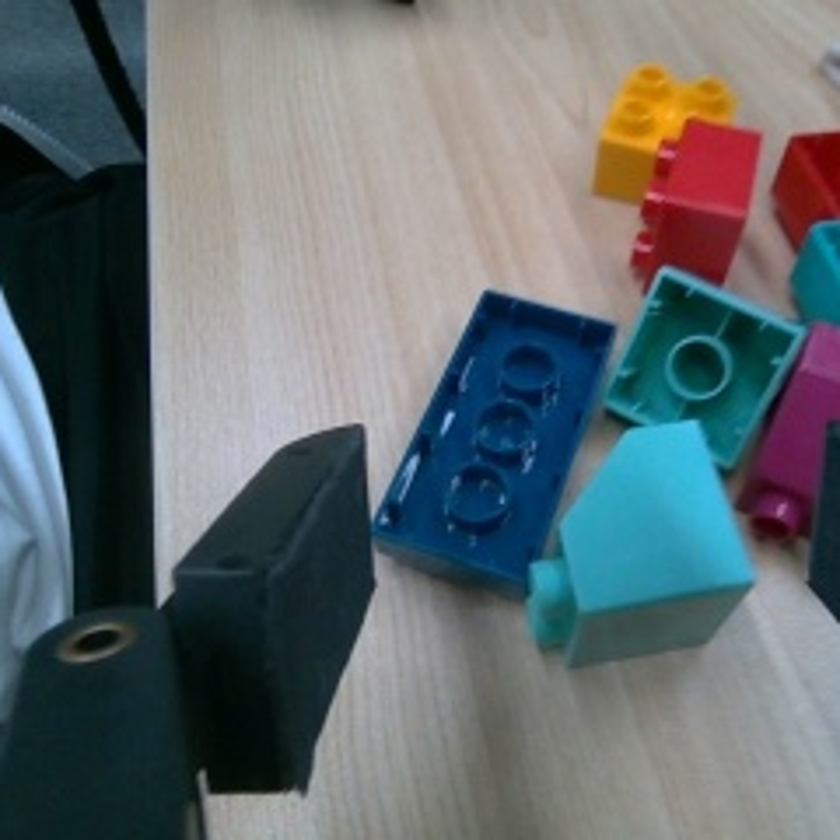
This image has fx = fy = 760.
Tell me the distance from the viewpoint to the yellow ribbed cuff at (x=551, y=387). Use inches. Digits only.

not in frame

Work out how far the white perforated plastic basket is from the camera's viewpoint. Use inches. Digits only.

no white perforated plastic basket in view

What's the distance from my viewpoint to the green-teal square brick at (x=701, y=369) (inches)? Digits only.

6.6

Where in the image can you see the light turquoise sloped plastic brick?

(x=649, y=540)

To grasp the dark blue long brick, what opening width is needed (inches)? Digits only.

1.2

